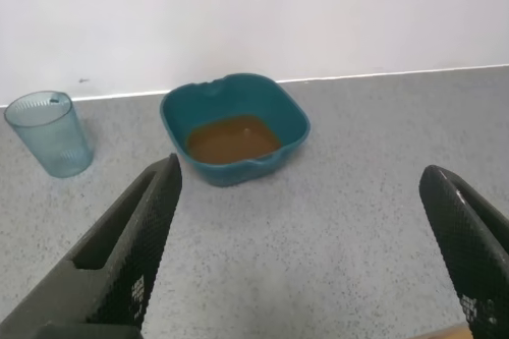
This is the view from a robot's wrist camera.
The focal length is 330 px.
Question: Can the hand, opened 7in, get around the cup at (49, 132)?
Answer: yes

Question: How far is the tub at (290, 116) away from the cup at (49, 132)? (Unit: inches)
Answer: ~14.0in

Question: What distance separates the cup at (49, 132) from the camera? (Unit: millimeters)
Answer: ~448mm

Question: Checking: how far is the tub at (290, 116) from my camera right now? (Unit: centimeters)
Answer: ~55.6cm

